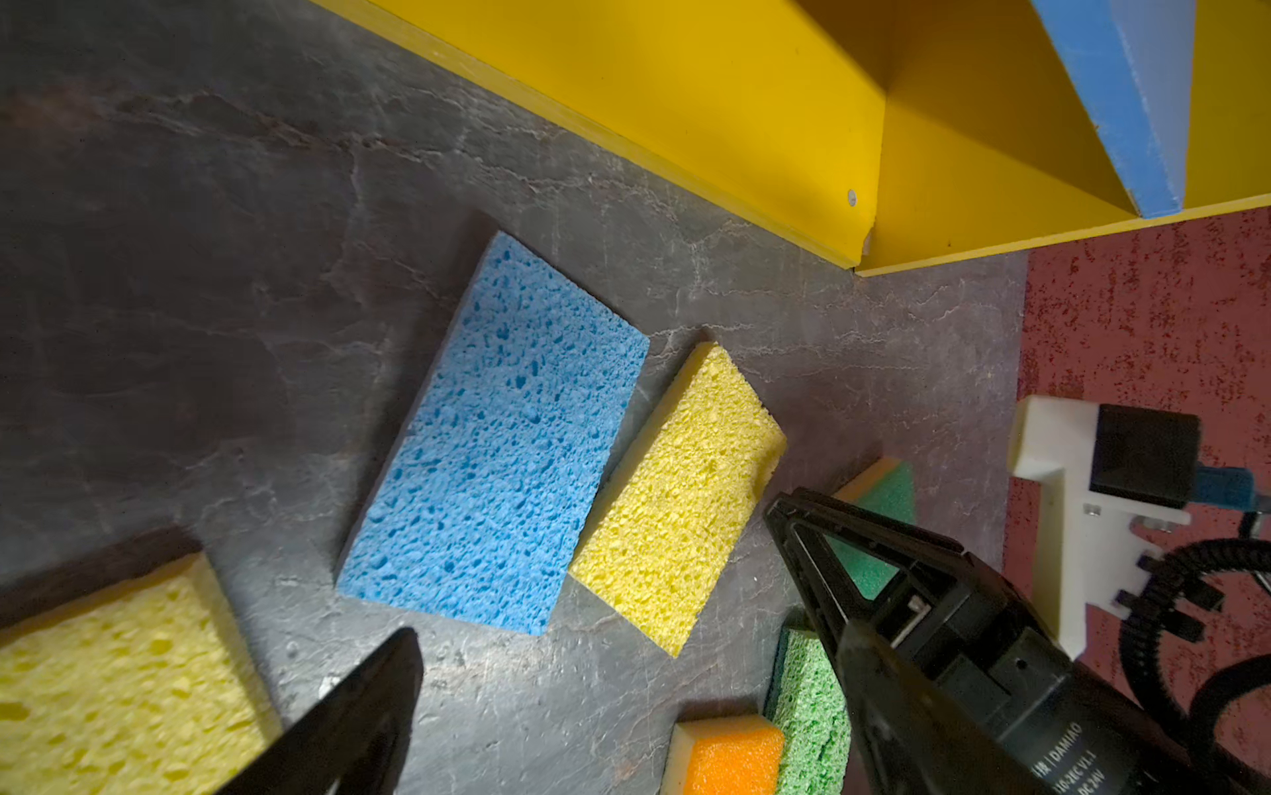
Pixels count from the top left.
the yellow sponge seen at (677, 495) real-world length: 121 millimetres.
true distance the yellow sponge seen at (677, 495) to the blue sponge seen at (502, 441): 88 millimetres.
